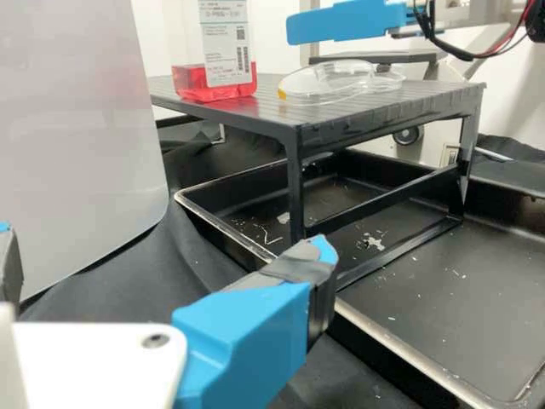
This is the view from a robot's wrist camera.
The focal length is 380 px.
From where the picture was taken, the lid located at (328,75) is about 0.362 meters away.
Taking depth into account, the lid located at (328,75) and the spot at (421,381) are 0.268 meters apart.
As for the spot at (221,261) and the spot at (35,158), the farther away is the spot at (221,261).
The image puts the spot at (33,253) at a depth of 0.346 meters.
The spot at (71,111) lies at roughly 0.349 meters from the camera.
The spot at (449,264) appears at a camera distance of 0.373 meters.
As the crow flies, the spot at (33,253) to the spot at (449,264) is 0.387 meters.
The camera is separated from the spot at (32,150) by 0.329 meters.
